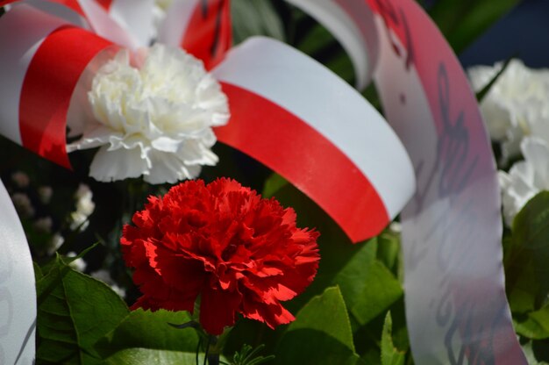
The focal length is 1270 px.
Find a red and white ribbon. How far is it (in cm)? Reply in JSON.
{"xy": [316, 134], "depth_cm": 55.9}
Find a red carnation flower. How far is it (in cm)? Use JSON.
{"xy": [219, 254], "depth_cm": 42.0}
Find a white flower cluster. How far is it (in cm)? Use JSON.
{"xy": [153, 118], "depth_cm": 52.7}
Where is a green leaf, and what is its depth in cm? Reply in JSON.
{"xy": [150, 332], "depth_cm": 48.4}
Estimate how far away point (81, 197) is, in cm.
59.0
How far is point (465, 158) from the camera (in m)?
0.562
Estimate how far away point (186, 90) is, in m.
0.542
